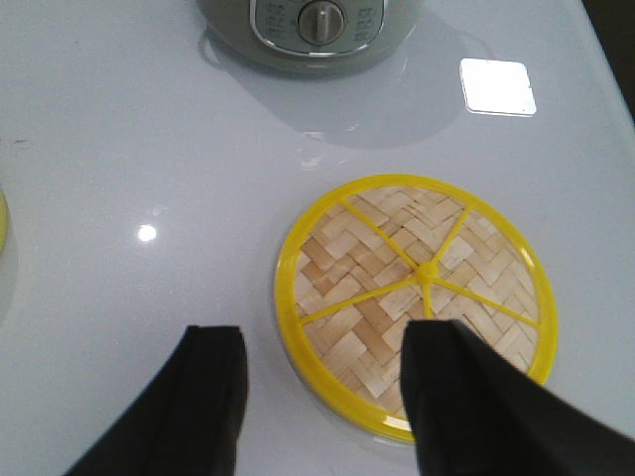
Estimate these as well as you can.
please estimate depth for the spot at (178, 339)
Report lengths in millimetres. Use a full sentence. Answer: In camera coordinates, the spot at (178, 339) has a depth of 367 millimetres.
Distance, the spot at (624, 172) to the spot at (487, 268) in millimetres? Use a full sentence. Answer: From the spot at (624, 172) to the spot at (487, 268) it is 222 millimetres.
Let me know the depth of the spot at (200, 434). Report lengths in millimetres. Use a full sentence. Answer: The picture puts the spot at (200, 434) at a depth of 78 millimetres.
